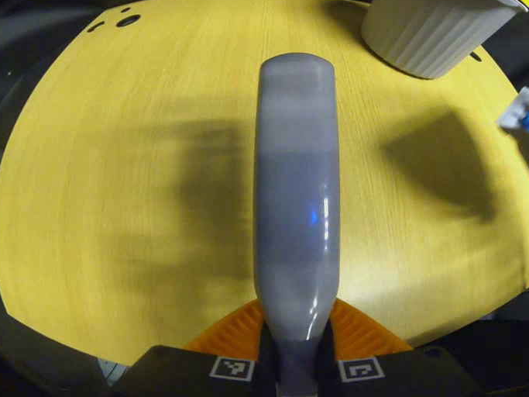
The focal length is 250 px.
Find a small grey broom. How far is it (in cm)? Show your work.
Position in the image: (297, 196)
Edges: (255, 256), (339, 256)
Size in the image = 339 - 255 = 84 px
Real size ≈ 3.8 cm
Distance from the camera = focal length * real size / size in the image = 250 * 3.8 / 84 = 11.3 cm
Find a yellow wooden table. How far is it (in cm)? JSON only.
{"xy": [130, 196], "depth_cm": 19.9}
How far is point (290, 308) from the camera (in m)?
0.10
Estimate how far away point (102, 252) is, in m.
0.18
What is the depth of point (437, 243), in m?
0.23
